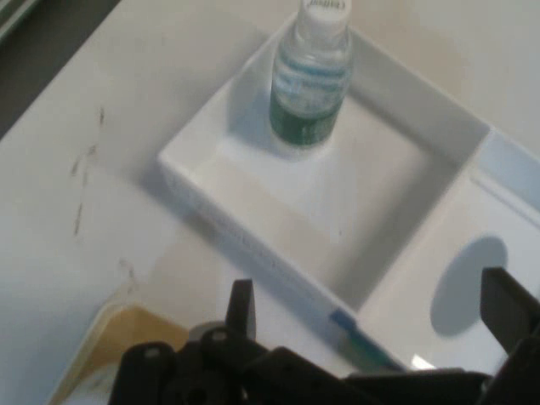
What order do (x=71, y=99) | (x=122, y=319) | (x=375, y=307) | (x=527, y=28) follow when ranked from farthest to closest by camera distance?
(x=527, y=28) > (x=71, y=99) > (x=122, y=319) > (x=375, y=307)

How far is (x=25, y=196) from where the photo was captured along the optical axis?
0.468 metres

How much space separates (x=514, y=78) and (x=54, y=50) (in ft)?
1.634

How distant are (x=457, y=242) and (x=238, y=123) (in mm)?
229

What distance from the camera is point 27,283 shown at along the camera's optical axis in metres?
0.443

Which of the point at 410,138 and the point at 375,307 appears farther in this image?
the point at 410,138

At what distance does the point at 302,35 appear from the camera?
338 millimetres

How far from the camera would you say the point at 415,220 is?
0.478 meters

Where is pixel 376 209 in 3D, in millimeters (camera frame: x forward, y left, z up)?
(480, -99, -7)

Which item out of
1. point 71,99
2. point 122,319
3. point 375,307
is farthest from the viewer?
point 71,99

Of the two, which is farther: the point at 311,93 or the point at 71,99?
the point at 71,99

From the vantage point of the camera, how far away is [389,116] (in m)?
0.512

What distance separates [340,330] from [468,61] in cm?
30.9

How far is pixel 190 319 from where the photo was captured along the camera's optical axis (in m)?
0.440

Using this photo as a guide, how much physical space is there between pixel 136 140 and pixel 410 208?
0.266 metres

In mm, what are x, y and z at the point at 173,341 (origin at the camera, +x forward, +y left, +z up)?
(431, 80, -116)

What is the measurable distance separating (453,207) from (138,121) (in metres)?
0.298

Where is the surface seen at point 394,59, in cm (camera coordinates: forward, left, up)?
(48.5, -11.7, 13.5)

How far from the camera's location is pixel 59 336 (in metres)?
0.431

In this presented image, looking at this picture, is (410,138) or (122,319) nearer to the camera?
(122,319)

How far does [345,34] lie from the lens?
0.336 metres

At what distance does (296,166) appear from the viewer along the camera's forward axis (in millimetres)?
490

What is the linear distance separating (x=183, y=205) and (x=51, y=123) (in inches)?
5.90
